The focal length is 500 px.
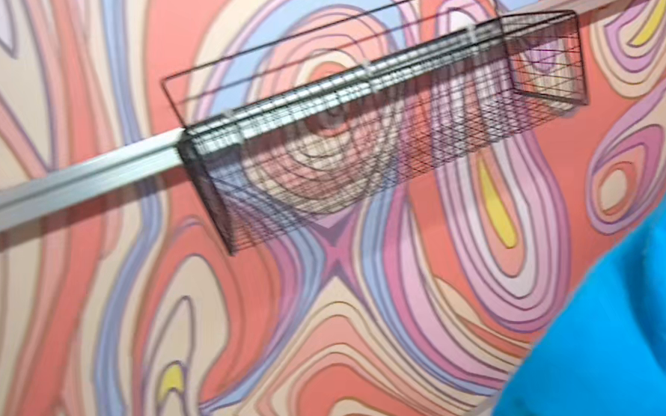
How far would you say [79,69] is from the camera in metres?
0.579

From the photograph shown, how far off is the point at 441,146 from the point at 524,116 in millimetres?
129

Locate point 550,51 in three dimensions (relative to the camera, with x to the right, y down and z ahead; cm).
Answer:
(29.8, -20.5, 64.9)

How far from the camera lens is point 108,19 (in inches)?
22.67

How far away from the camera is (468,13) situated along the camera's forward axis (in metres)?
0.628

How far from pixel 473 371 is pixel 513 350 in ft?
0.232

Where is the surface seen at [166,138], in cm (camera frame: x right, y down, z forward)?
(-15.3, -6.3, 57.9)

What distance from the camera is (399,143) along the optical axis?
0.640 m

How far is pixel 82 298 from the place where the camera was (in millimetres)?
610

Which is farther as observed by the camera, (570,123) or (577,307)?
(570,123)

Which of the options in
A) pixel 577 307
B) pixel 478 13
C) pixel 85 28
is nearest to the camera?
pixel 577 307

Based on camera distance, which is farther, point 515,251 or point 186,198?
point 515,251

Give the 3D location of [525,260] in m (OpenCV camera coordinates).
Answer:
(0.284, 0.072, 0.695)

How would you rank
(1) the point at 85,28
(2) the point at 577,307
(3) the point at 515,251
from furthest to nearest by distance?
1. (3) the point at 515,251
2. (1) the point at 85,28
3. (2) the point at 577,307

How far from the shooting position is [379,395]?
0.685 m

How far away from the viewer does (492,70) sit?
2.109 feet

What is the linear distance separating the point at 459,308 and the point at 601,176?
0.292 metres

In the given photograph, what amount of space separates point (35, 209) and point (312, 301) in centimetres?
27.7

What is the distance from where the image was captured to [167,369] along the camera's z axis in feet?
2.084

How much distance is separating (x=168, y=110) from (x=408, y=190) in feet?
0.894

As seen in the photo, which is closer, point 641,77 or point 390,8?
point 390,8

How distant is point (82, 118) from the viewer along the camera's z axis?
0.585 meters

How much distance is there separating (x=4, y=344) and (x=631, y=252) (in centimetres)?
64.5
